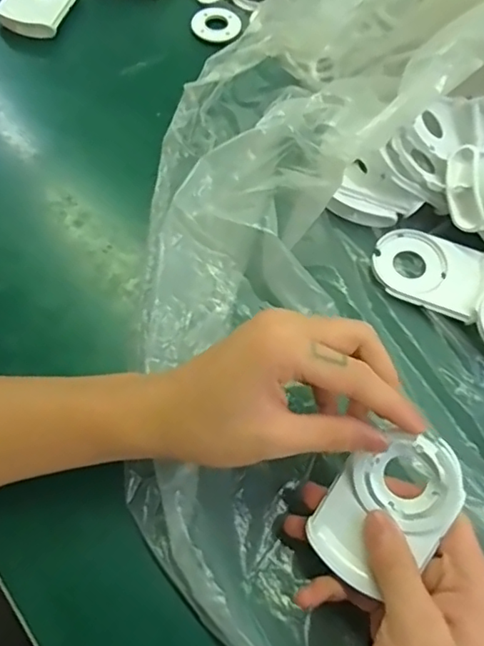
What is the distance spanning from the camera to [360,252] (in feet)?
1.377

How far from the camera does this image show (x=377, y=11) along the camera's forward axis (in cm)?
44.6

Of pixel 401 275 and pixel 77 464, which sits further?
pixel 401 275

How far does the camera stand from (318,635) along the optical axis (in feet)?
1.025

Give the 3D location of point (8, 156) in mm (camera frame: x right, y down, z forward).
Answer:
(-185, -132, 436)

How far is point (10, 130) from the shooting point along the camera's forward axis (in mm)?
449

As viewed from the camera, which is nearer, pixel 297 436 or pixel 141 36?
pixel 297 436

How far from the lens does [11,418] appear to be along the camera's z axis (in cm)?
28.2

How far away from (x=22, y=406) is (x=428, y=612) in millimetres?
212

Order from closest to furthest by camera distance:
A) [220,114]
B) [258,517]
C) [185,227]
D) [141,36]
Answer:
[258,517]
[185,227]
[220,114]
[141,36]

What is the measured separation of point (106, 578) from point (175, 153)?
29.4cm

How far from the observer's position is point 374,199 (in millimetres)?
422

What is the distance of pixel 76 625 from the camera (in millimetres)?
297

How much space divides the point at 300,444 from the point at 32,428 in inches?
5.26

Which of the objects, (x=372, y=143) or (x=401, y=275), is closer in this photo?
(x=372, y=143)

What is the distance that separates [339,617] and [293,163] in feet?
0.880

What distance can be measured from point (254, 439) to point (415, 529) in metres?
0.093

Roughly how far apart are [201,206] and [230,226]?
0.024 m

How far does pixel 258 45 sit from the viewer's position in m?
0.440

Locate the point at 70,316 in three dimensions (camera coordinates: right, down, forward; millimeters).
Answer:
(-117, -4, 383)

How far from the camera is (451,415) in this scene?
0.369 metres

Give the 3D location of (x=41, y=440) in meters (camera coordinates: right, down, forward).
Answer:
(-0.102, 0.059, 0.286)

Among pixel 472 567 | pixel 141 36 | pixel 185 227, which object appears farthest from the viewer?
pixel 141 36
